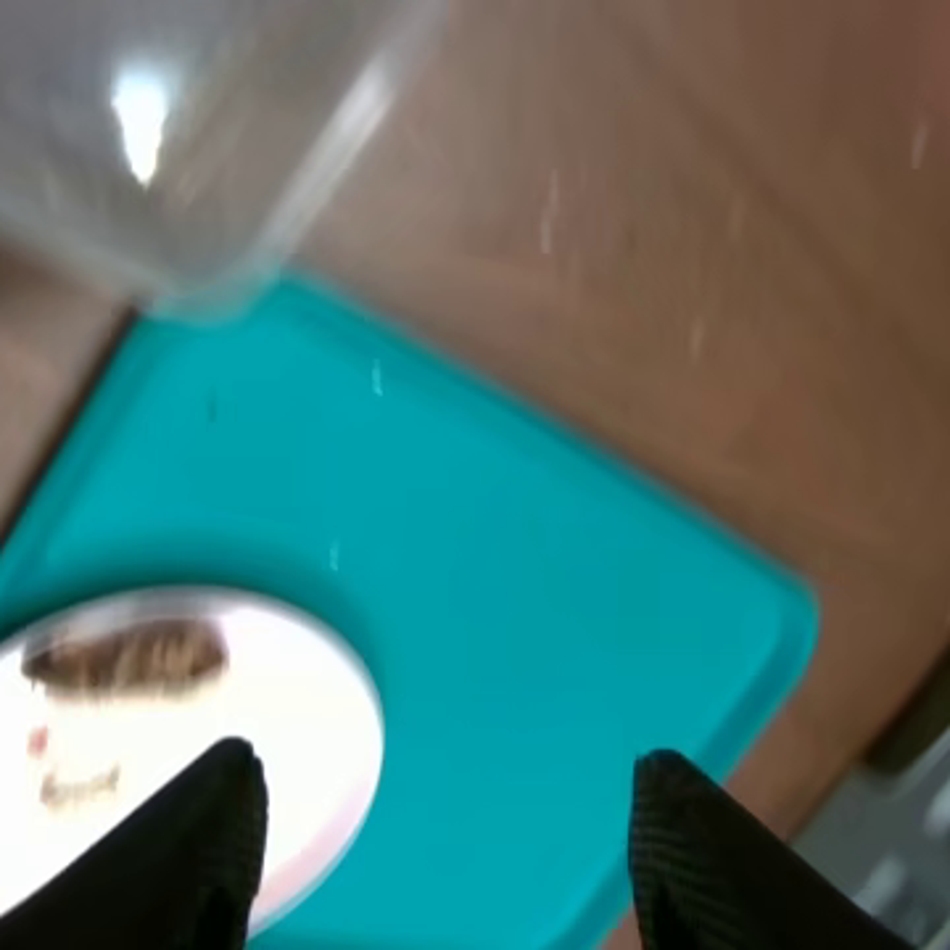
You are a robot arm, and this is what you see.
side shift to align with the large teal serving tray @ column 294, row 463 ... Left by 6.0cm
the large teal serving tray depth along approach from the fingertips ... 22.1cm
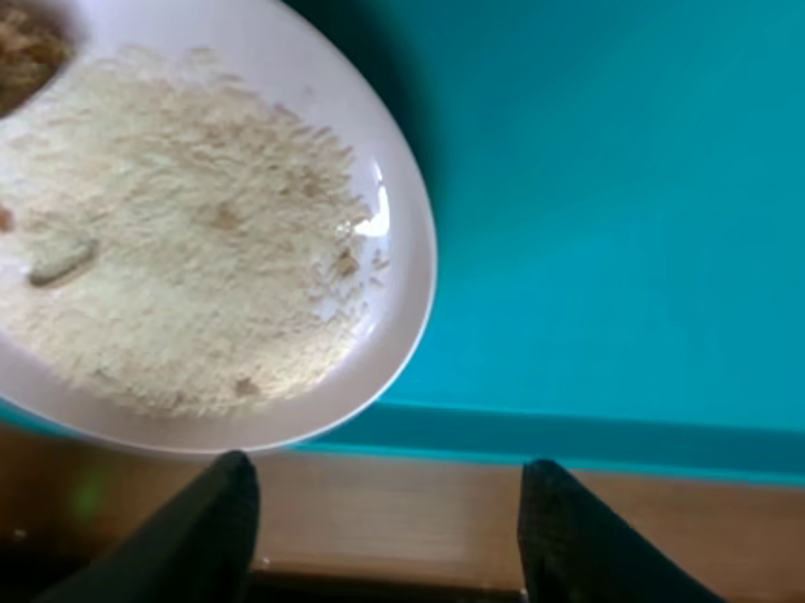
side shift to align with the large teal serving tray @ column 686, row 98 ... Right by 8.2cm
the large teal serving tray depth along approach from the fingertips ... 10.1cm
